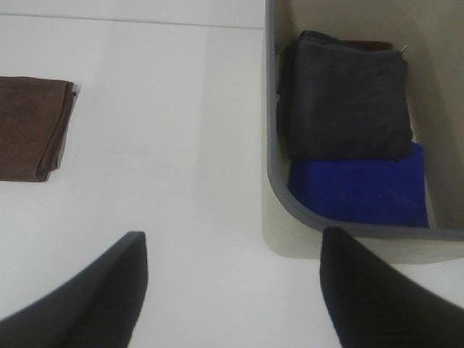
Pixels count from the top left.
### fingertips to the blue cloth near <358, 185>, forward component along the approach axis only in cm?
30.4 centimetres.

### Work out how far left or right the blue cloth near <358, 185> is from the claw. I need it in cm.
Right 16.2 centimetres.

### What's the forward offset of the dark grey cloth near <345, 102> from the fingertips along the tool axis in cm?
37.5 centimetres.

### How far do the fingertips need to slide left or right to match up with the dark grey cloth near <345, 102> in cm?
Right 15.8 centimetres.

